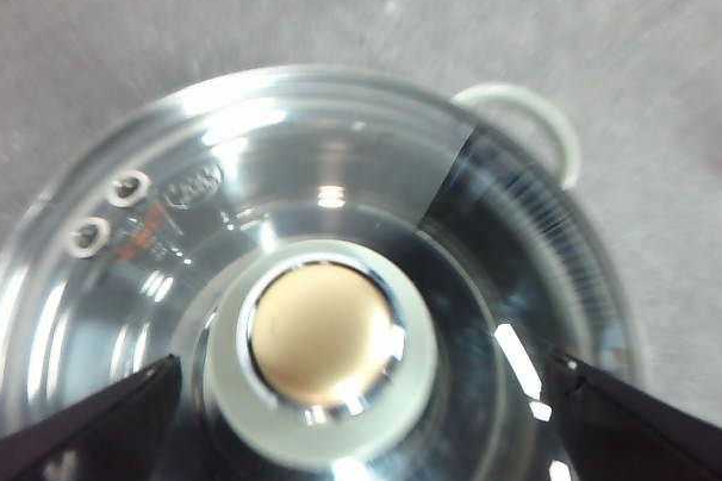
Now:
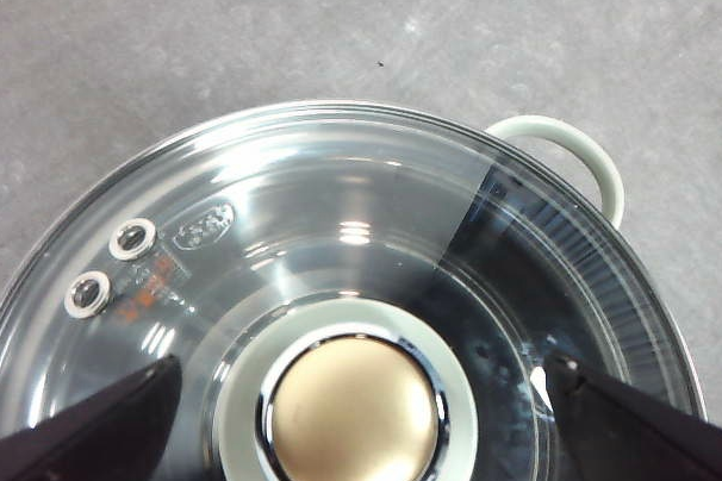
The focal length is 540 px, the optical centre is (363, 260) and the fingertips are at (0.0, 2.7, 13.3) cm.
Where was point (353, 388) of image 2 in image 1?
[323, 306]
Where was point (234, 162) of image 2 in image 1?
[221, 124]
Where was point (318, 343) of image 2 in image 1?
[292, 268]
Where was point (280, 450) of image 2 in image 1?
[260, 356]
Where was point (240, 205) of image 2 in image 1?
[227, 166]
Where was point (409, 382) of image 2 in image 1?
[372, 304]
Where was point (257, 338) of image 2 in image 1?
[242, 275]
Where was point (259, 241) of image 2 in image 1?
[246, 202]
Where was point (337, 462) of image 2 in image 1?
[309, 364]
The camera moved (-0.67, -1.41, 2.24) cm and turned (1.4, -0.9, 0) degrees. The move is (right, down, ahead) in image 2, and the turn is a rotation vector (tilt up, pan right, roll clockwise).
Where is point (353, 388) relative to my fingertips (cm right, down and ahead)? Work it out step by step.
In image 1: (323, 306)
Lens distortion: small
Without the rotation = (323, 306) rotated by (-1.4, 0.9, 0) degrees = (331, 319)
Disparity in y = 319 - 388 = -69 px
Pixels from centre = 319 - 260 = 59 px
Depth = (focal length · move down - pixels from centre · move ahead) / disparity = (540 · (-1.41) - 59 · 2.24) / (-69) = (-761.4 - 132.16) / (-69) = -893.56 / (-69) = 13.0 cm
Right of the camera = (x - centre x) · depth / focal length = (353 - 363) · 13.0 / 540 = -0.2 cm
Down from the camera = (y - centre y) · depth / focal length = (388 - 260) · 13.0 / 540 = 3.1 cm
From the fingertips = (right, down, depth) - fingertips = (-0.2, 3.1, 13.0) - (0.0, 2.7, 13.3) = (-0.2, 0.4, -0.3) cm
Between the fingers? yes
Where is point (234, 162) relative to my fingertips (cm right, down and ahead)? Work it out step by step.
In image 1: (221, 124)
Lens distortion: small
Without the rotation = (221, 124) rotated by (-1.4, 0.9, 0) degrees = (231, 138)
Disparity in y = 138 - 162 = -24 px
Pixels from centre = 138 - 260 = -122 px
Depth = (focal length · move down - pixels from centre · move ahead) / disparity = (540 · (-1.41) - (-122) · 2.24) / (-24) = (-761.4 - (-273.28)) / (-24) = -488.12 / (-24) = 20.3 cm
Right of the camera = (x - centre x) · depth / focal length = (234 - 363) · 20.3 / 540 = -4.8 cm
Down from the camera = (y - centre y) · depth / focal length = (162 - 260) · 20.3 / 540 = -3.7 cm
From the fingertips = (right, down, depth) - fingertips = (-4.8, -3.7, 20.3) - (0.0, 2.7, 13.3) = (-4.8, -6.4, 7.0) cm
Between the fingers? no
